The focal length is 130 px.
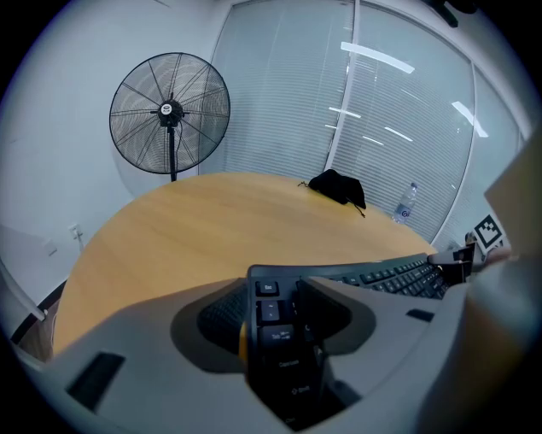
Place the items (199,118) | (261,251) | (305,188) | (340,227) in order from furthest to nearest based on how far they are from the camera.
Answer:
(199,118) > (305,188) > (340,227) > (261,251)

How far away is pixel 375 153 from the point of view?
1.971 feet

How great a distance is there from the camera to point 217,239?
17.9 centimetres

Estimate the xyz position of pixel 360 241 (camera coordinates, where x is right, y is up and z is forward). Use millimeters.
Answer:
(198, -54, 248)

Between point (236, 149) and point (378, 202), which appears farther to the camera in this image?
point (236, 149)

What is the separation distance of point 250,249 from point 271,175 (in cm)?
55.2

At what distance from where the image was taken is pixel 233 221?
0.23 metres

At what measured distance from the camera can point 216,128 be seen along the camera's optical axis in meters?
0.74

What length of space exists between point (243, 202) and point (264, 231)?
11.3cm

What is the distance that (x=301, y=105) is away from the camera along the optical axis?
0.63 meters

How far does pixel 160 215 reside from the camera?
19.4 cm

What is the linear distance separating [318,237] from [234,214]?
170mm

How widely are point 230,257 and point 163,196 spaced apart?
245 millimetres

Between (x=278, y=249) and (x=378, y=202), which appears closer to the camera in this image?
(x=278, y=249)

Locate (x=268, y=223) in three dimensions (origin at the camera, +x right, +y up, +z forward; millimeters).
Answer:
(-5, -12, 244)

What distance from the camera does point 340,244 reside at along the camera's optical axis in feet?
0.74

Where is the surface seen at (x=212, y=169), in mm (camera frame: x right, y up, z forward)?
(-498, 407, 1016)

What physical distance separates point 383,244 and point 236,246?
33.9 cm

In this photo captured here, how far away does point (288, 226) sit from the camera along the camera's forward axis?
0.813 ft

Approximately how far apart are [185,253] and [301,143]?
834 mm

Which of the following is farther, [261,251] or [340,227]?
[340,227]

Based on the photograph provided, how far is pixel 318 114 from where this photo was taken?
0.62 metres

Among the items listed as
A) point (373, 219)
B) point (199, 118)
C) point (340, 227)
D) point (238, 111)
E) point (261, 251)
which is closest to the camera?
point (261, 251)
